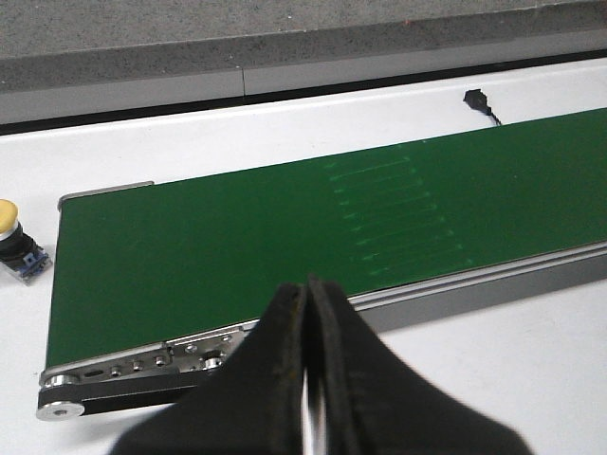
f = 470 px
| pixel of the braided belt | no braided belt in view |
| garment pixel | no garment visible |
| point <116, 55> ↔ the green belt at <285, 238> distance | 29.6 centimetres |
| depth at point <84, 169> | 51.7 centimetres |
